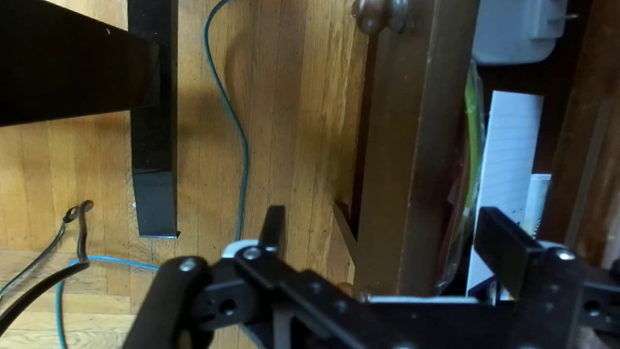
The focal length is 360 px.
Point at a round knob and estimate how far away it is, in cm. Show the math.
Pixel: (375, 17)
Edges: (355, 17), (407, 17)
Span in pixels = 407 − 355 = 52 px
Real span ≈ 2.8 cm
Depth = focal length × real span ÷ span in pixels = 360 × 2.8 ÷ 52 = 19.4 cm
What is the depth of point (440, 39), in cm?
16.0
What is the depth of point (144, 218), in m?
0.680
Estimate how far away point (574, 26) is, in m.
0.210
